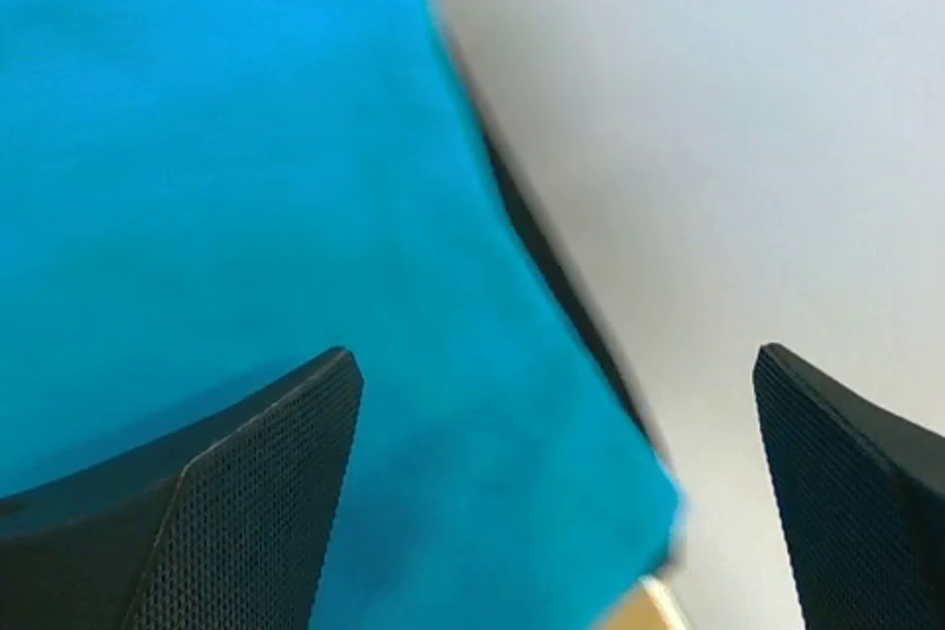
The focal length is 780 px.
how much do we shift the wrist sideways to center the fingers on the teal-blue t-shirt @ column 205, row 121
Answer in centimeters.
Something like 7.4 centimeters left.
